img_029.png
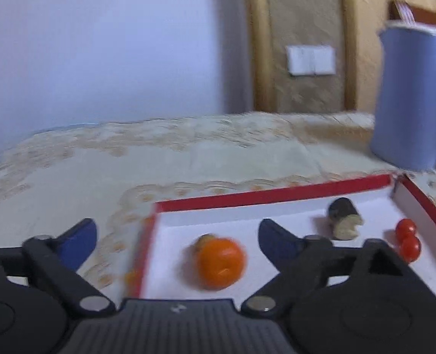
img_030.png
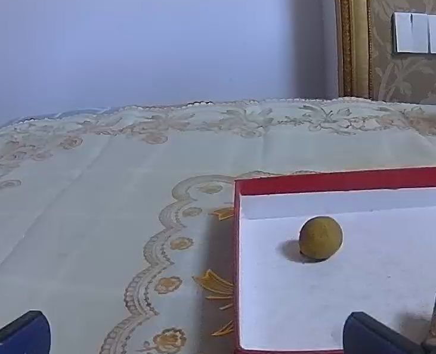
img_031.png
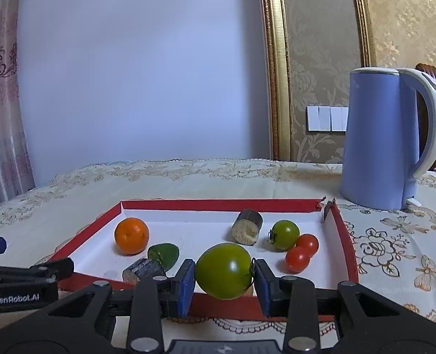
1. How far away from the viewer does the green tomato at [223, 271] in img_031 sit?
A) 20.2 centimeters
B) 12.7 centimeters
B
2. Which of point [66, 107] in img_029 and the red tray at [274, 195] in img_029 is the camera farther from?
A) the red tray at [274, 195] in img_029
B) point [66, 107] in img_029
B
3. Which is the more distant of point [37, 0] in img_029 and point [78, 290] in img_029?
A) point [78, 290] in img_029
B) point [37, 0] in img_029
B
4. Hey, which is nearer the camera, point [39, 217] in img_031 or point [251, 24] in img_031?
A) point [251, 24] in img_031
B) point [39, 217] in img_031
B
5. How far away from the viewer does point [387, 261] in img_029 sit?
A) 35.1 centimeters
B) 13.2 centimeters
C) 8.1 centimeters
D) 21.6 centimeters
C
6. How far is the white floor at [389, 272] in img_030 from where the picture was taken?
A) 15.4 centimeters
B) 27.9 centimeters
B
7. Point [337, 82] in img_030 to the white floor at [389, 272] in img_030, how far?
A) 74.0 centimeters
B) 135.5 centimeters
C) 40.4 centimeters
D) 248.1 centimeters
A
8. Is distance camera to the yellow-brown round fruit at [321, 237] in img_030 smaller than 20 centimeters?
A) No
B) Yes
A
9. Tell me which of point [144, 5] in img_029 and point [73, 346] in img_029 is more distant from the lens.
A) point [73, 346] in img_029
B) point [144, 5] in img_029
B
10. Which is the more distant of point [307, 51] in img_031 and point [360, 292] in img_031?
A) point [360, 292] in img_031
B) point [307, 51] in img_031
B
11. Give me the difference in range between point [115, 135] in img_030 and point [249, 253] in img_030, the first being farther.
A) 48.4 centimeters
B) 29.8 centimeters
B
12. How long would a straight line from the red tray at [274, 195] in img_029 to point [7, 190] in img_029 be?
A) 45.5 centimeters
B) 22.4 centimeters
A
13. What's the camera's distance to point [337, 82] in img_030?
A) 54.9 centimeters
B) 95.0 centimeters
B
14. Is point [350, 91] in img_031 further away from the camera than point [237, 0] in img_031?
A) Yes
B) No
B
